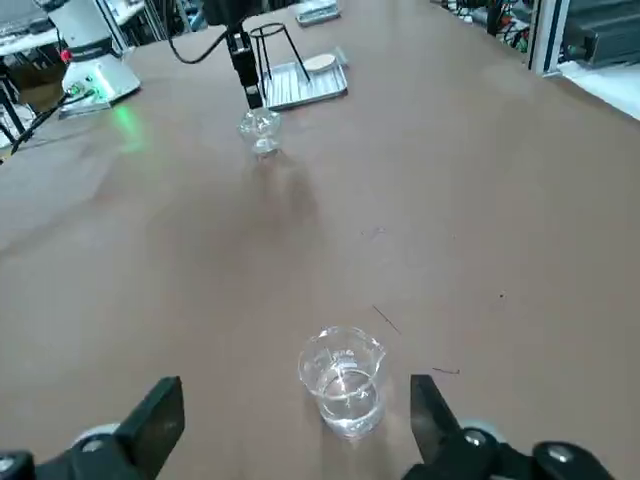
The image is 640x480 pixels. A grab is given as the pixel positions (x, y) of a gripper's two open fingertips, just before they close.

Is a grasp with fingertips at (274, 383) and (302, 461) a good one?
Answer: No

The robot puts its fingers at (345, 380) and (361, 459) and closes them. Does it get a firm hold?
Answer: Yes

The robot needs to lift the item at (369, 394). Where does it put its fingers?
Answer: [[296, 420], [403, 392]]

